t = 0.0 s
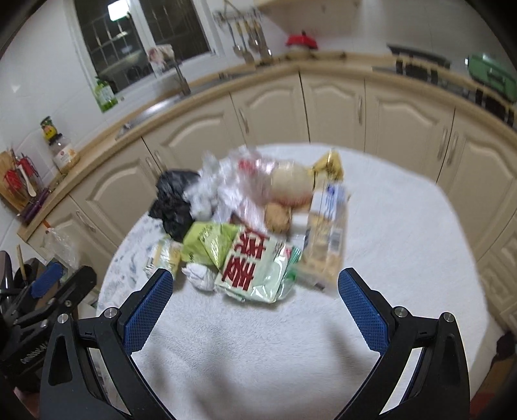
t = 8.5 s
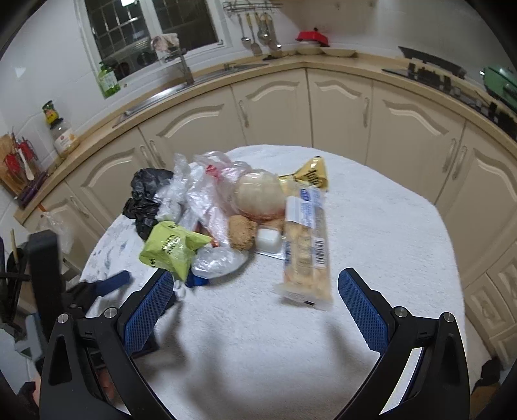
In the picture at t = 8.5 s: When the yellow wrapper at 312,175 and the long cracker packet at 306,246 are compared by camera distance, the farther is the yellow wrapper.
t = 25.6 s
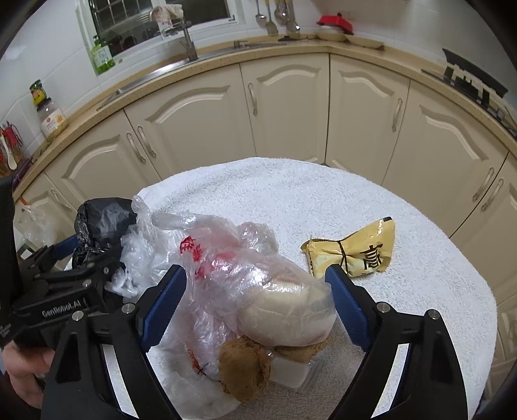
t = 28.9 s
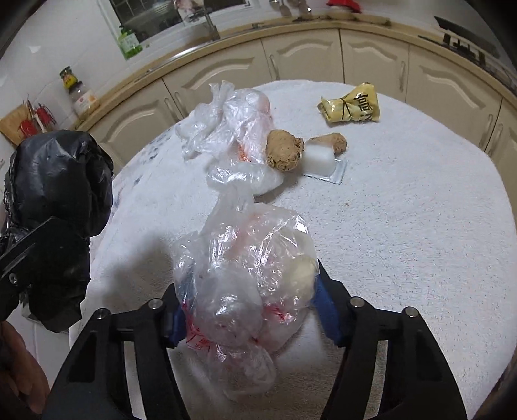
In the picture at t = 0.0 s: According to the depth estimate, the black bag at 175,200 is 27 cm from the camera.
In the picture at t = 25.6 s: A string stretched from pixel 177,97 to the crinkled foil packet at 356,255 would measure 68 cm.
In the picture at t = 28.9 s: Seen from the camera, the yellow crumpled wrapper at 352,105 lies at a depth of 18 cm.
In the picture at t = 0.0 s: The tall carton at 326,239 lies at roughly 19 cm from the camera.
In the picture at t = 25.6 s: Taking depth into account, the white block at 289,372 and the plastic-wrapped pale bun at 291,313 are 6 cm apart.
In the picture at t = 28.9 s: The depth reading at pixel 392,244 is 11 cm.
